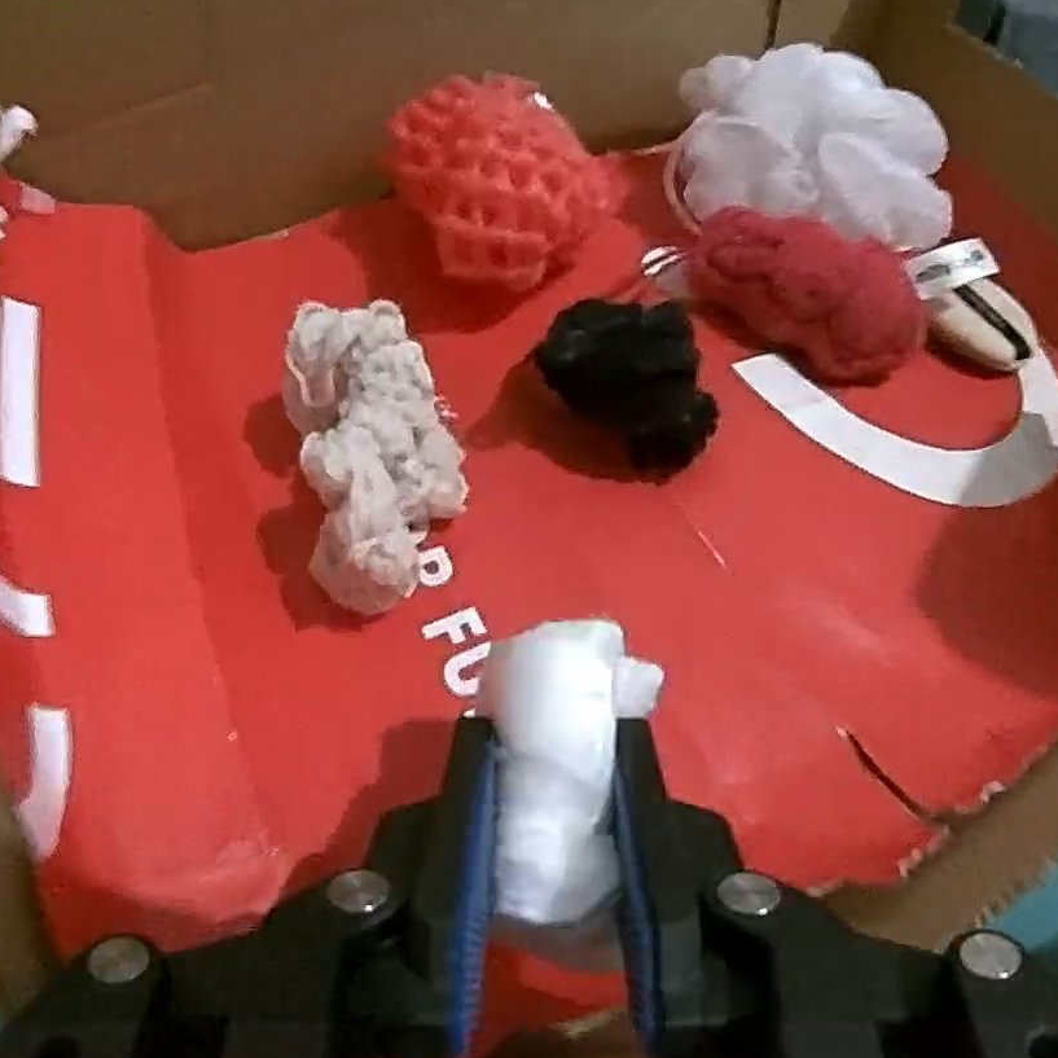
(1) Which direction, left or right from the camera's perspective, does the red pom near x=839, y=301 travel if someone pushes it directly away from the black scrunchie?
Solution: right
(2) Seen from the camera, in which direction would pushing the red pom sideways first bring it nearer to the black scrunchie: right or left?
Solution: left
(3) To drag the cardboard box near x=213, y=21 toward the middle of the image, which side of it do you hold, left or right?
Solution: right
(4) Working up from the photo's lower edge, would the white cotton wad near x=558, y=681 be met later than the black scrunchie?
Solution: no
